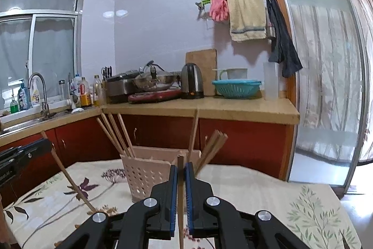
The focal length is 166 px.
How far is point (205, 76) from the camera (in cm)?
113.7
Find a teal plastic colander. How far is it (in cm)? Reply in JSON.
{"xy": [237, 88], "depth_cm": 85.1}
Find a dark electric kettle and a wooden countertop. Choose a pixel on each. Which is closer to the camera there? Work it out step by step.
Dark electric kettle: at (192, 81), depth ≈ 97.5 cm
Wooden countertop: at (233, 108), depth ≈ 61.4 cm
Compare the depths: 61.4 < 97.5
Closer: wooden countertop
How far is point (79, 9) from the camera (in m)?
1.212
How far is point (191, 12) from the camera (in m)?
1.100
